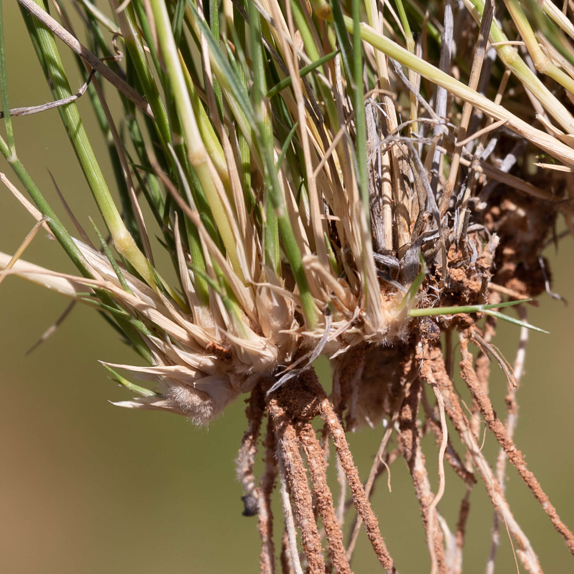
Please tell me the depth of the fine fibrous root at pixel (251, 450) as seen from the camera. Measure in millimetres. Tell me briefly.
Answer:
Measured from the camera, the fine fibrous root at pixel (251, 450) is 121mm away.
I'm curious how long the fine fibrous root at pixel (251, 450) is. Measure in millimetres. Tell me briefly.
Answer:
Lengthwise, the fine fibrous root at pixel (251, 450) comes in at around 25mm.
